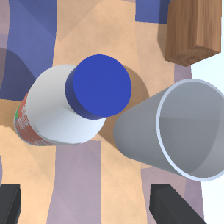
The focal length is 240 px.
A string stretched from the bottle at (84,93) to the cup at (183,131) would measure 20.7 cm.
Seen from the camera, the surface at (85,20) lies at a depth of 30.6 cm.
The depth of the bottle at (84,93) is 10.9 cm.
Relative to the camera, the cup at (183,131) sits at a depth of 29.2 cm.
The photo places the surface at (164,24) at a depth of 36.4 cm.
